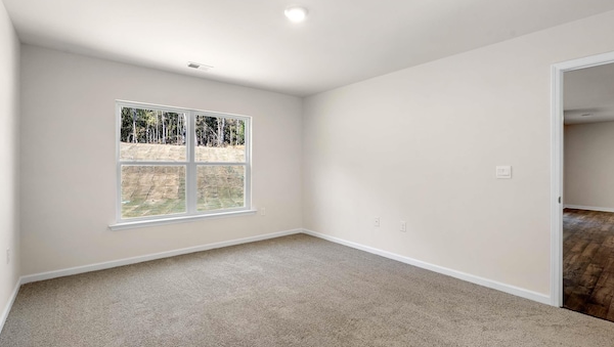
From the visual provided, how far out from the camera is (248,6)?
238cm

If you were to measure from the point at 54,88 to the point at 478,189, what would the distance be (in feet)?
15.5

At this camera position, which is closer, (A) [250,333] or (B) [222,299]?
(A) [250,333]

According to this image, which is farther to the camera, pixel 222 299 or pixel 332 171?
pixel 332 171

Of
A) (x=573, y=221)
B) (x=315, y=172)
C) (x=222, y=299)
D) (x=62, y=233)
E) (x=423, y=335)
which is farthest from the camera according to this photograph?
(x=573, y=221)

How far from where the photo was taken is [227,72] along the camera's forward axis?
4.06m

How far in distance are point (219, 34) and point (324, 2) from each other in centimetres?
113

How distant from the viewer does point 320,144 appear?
516 centimetres

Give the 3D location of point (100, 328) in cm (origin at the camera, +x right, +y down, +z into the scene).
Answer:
(-157, 117, 231)

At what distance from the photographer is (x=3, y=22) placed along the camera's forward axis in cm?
238

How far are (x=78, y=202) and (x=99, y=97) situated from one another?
1242 mm

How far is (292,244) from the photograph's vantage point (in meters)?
4.74

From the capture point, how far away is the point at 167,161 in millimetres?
4192

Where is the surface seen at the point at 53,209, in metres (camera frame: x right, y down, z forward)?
(-2.77, 0.39, 3.32)

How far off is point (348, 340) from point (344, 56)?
2850mm

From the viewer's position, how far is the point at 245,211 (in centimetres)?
486

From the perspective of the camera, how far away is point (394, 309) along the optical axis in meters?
2.59

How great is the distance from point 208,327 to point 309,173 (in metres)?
3.39

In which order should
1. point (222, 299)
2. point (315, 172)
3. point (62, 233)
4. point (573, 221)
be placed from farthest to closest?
point (573, 221) > point (315, 172) > point (62, 233) > point (222, 299)

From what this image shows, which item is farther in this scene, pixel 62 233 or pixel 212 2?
pixel 62 233

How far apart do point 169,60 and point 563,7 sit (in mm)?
3885

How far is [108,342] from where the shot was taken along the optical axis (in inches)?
83.7

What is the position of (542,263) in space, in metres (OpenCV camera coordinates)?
(2.16, 0.82, 2.75)
